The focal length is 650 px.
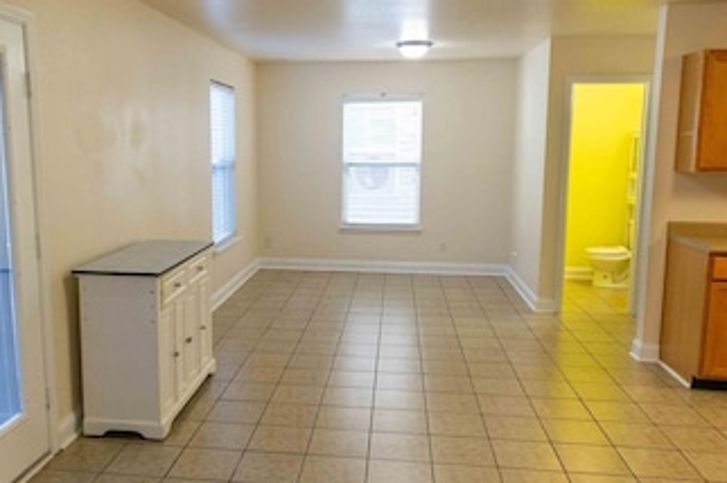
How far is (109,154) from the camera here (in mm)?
3739

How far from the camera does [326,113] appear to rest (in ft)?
24.9

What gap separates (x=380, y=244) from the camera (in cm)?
783

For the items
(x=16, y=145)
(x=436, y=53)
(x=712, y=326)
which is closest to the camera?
(x=16, y=145)

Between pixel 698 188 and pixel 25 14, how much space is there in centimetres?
422

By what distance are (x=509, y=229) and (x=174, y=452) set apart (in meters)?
5.25

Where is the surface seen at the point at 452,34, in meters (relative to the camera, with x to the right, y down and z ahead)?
(0.74, -1.75, 5.59)

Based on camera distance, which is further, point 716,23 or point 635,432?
point 716,23

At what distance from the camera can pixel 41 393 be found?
306 centimetres

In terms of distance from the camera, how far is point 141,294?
10.7ft

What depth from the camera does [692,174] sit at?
4.58 metres

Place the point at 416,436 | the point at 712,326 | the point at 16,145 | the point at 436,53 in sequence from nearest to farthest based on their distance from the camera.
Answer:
the point at 16,145 → the point at 416,436 → the point at 712,326 → the point at 436,53

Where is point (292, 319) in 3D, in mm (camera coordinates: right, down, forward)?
(-641, 687, 5741)

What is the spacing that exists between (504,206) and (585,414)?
13.3 ft

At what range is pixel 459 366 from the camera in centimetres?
462

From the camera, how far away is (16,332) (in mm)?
2869

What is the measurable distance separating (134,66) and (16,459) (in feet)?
8.01

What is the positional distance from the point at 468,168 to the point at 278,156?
2.22 meters

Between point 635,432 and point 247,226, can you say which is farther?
point 247,226

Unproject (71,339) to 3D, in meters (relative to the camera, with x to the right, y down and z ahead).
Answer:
(-1.55, 0.52, 3.34)

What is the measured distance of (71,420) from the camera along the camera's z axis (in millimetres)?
3330

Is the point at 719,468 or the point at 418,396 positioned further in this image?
the point at 418,396

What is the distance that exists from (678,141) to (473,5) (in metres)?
1.66
